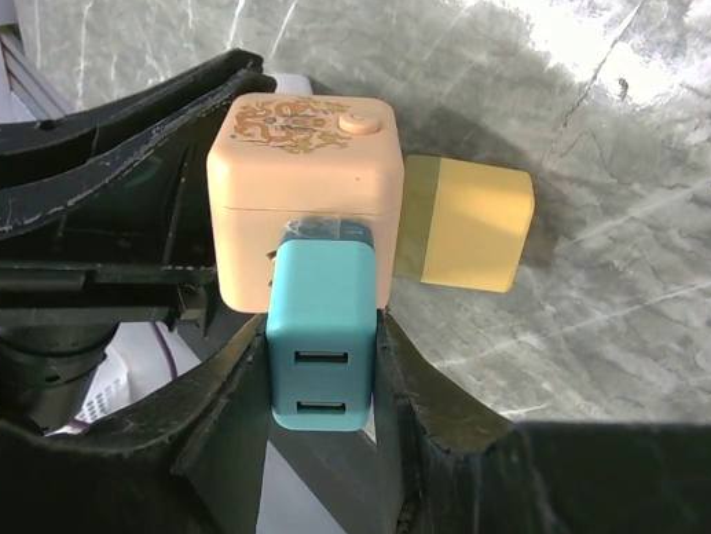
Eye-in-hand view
**Which of point <466, 149> or point <435, 340> is the shorter distance from the camera?**
Point <466, 149>, I think.

**Of point <418, 127> and point <278, 333>, which lies nearer to the camera?**
Point <278, 333>.

**Less than 40 cm between the lens and point <407, 99>?**
yes

**Which would the camera see as farther away: point <259, 409> or point <623, 364>?**
It would be point <623, 364>.

**What's the straight distance from point <259, 409> over to point <278, 333>?**
It's about 4.3 cm.

**Now find how far point <418, 127> is from point <435, 340>.**
10.3 cm or so.

